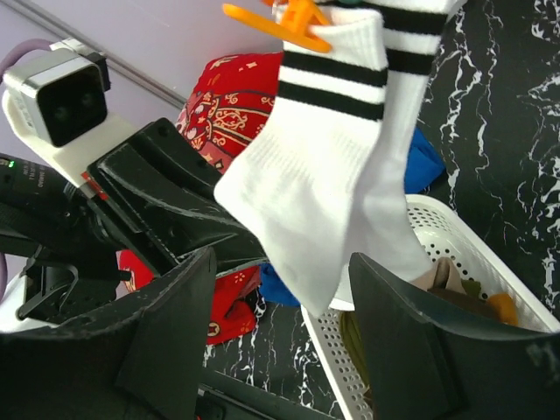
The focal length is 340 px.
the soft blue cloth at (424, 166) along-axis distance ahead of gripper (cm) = 29.0
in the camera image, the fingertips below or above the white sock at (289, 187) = below
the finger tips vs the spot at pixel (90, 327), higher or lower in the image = higher
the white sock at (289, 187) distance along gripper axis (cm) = 5.0
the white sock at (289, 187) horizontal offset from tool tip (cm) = right: 0.5
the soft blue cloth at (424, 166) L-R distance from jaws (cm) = right: 20.8
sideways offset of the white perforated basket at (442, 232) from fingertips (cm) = right: 21.8
